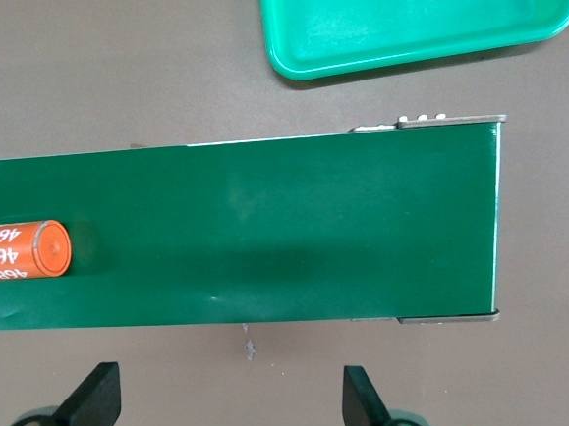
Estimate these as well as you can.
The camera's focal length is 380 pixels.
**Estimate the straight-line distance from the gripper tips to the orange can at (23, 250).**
0.21 m.

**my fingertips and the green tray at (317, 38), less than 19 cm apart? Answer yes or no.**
No.

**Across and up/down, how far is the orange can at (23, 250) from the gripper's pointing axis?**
Left 0.16 m / up 0.04 m.

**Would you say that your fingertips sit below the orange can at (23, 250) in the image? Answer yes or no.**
Yes.

